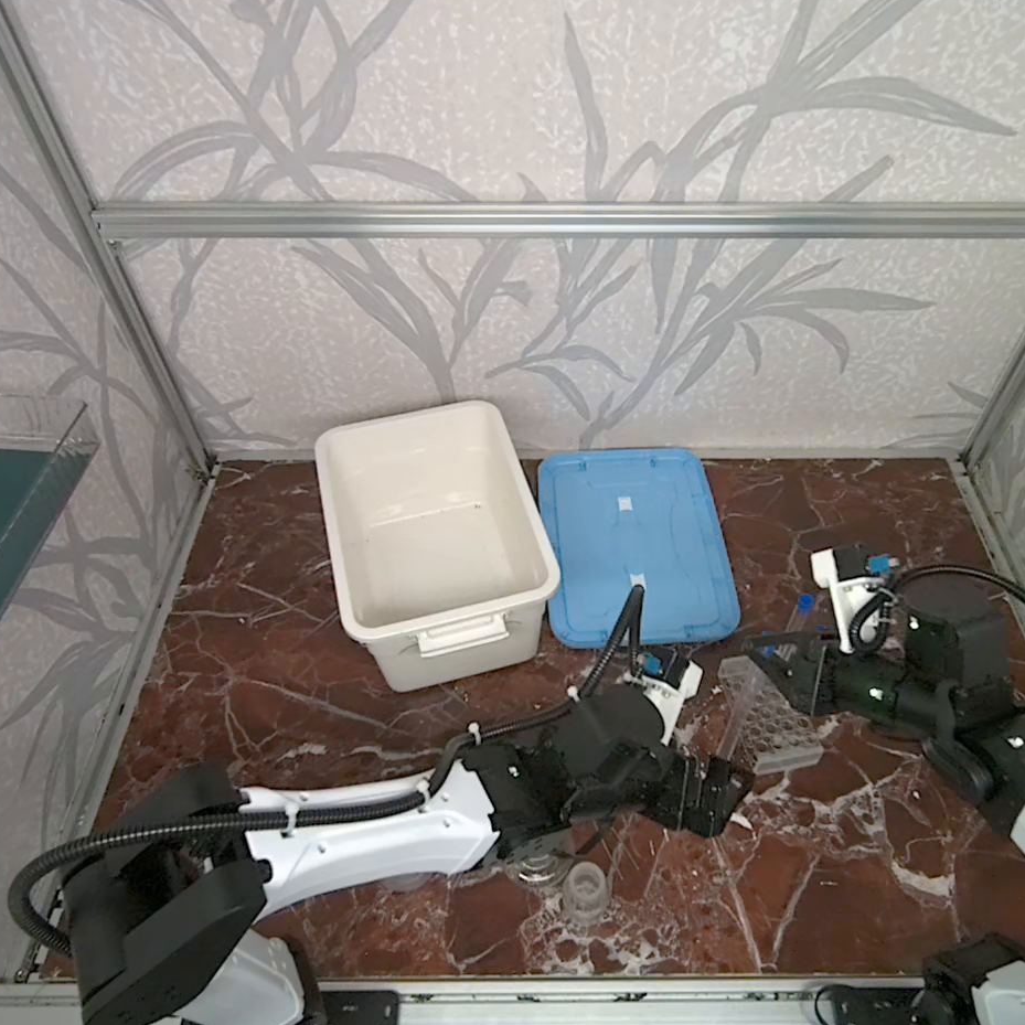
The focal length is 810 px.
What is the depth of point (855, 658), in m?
0.680
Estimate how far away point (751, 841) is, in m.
0.872
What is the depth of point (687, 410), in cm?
122.7
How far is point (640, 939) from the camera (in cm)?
81.0
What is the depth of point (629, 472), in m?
1.221
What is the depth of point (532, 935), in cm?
81.2
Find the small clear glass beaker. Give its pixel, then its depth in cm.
(586, 904), 82.4 cm
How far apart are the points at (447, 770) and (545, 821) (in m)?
0.085
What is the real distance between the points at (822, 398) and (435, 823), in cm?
91.4
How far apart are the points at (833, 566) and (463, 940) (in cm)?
51.5
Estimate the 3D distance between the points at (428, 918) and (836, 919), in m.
0.413
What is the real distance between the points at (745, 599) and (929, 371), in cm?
44.3
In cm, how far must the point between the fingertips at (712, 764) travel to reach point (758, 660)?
11.5
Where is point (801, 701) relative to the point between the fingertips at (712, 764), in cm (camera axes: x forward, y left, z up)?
-10.5, -5.4, 8.3
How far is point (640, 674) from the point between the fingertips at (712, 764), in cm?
15.0
